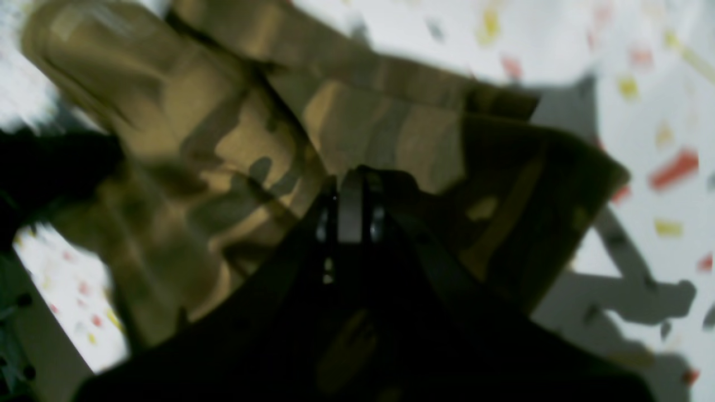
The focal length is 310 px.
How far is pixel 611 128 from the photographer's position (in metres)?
0.132

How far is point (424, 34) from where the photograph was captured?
0.154 m

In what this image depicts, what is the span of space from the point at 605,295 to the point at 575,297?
0.040ft

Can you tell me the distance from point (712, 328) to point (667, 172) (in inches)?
2.57

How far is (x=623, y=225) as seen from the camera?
0.131 m

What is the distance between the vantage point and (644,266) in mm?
128

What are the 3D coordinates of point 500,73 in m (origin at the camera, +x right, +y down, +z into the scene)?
(0.067, -0.061, 0.145)

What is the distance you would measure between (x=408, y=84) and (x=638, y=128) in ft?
0.330

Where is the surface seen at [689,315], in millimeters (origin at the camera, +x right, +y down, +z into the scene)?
(136, 47, 123)

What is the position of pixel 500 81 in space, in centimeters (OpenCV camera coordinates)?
(6.8, -5.7, 14.5)

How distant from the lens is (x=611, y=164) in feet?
0.432

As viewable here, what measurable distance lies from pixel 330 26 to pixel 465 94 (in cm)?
7.7

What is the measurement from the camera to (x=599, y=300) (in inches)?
5.26

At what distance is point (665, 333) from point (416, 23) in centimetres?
17.9

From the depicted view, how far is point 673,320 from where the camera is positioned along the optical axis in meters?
0.125

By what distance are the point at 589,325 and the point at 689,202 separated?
0.214 ft

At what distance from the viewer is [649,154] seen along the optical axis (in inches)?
5.04

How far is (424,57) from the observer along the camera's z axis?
0.153 metres
